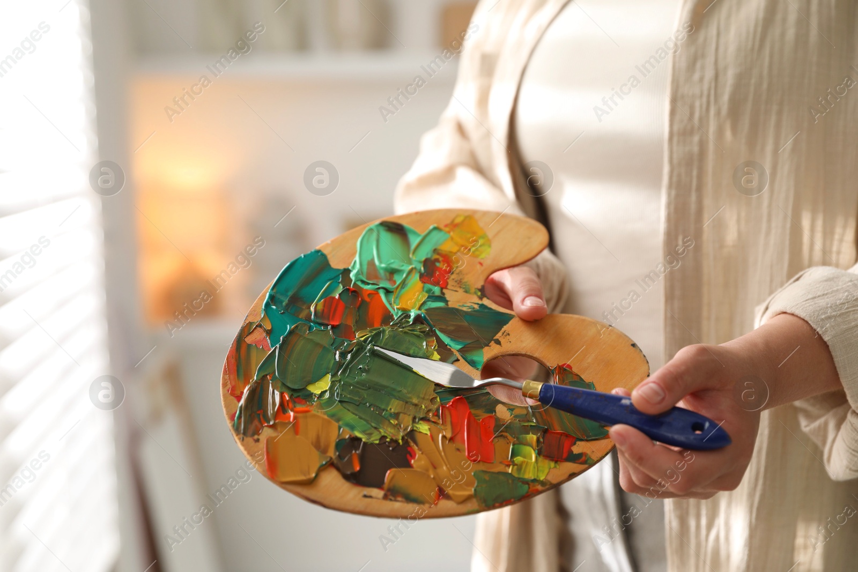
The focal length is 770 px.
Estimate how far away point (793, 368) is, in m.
0.480
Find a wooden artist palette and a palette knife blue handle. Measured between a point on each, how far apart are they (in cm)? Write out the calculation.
Wooden artist palette: pixel (385, 402), depth ≈ 47.8 cm
Palette knife blue handle: pixel (628, 414), depth ≈ 44.2 cm
Difference across the image ≈ 14.2 cm
Depth difference = 47.8 - 44.2 = 3.6 cm
Straight-line distance = sqrt(difference across the image^2 + depth difference^2) = sqrt(14.2^2 + 3.6^2) = 14.6 cm
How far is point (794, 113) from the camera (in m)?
0.533
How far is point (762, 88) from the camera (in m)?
0.538
